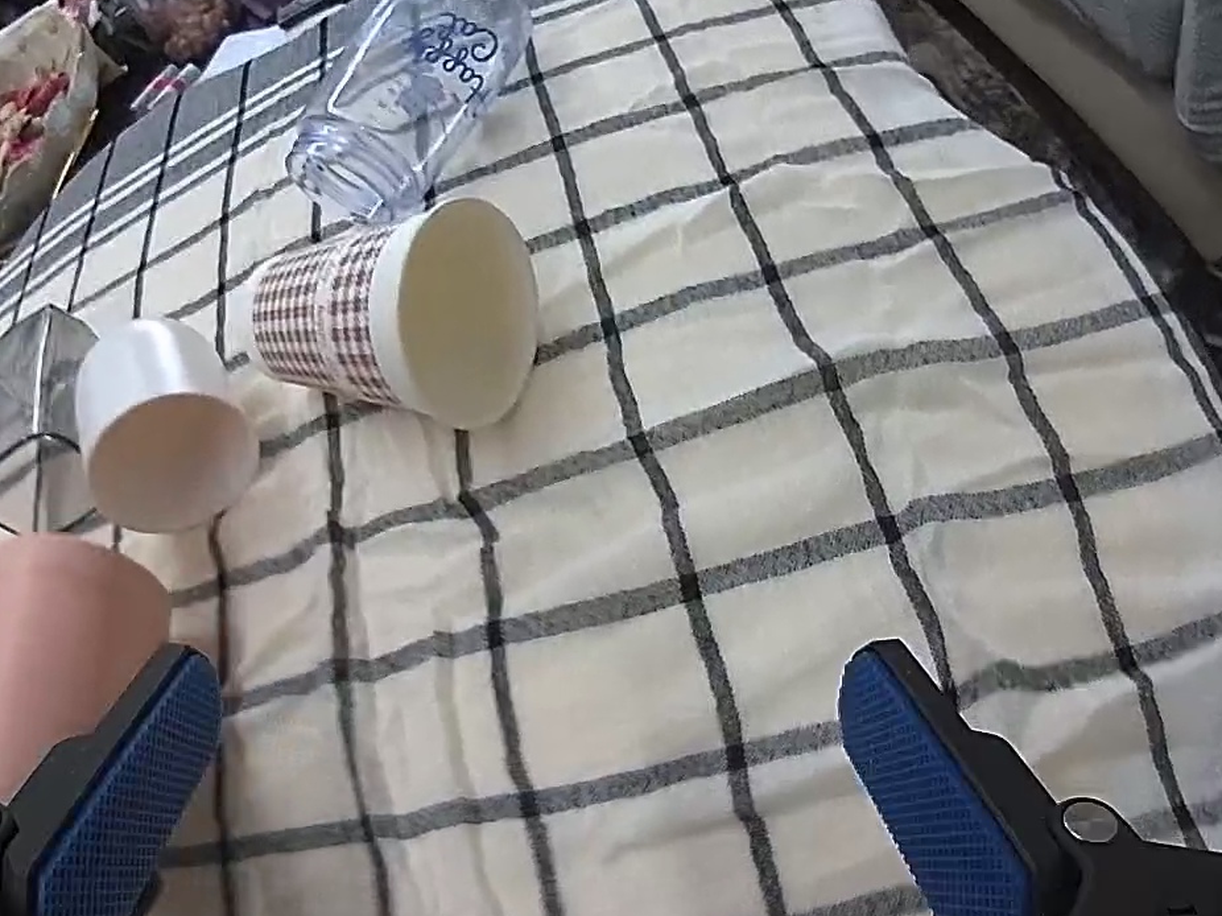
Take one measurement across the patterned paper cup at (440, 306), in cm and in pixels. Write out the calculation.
True size ~ 9.9 cm
Edge pixels: (268, 260), (537, 333)
Size in pixels = sqrt((537 - 268)**2 + (333 - 260)**2) = 279 px
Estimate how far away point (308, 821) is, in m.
0.225
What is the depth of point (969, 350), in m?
0.222
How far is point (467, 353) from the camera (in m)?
0.253
